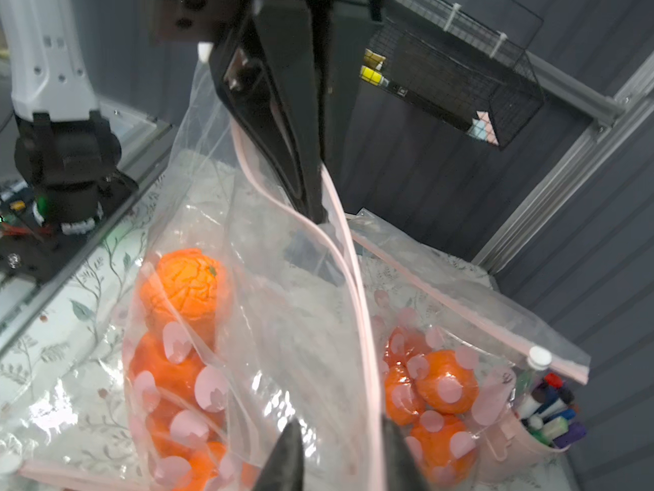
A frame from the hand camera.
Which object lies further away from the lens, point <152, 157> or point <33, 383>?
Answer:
Point <152, 157>
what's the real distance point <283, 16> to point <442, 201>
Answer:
68.6 cm
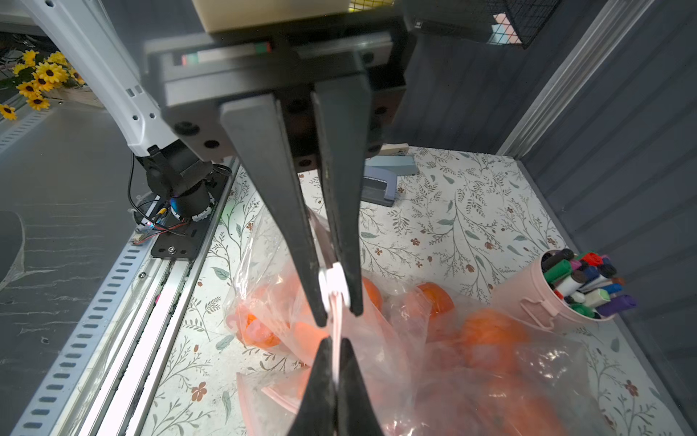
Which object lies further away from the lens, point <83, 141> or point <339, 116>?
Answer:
Point <83, 141>
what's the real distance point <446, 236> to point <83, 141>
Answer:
79.7 cm
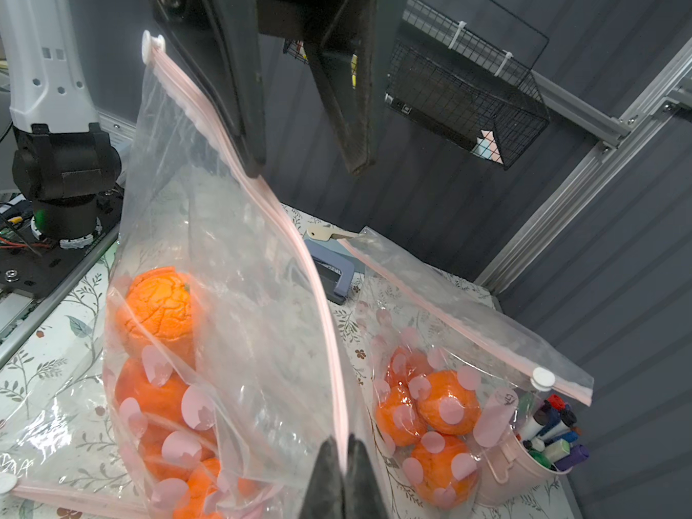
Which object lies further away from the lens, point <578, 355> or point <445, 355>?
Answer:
Point <578, 355>
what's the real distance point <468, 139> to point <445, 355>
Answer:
28.6 cm
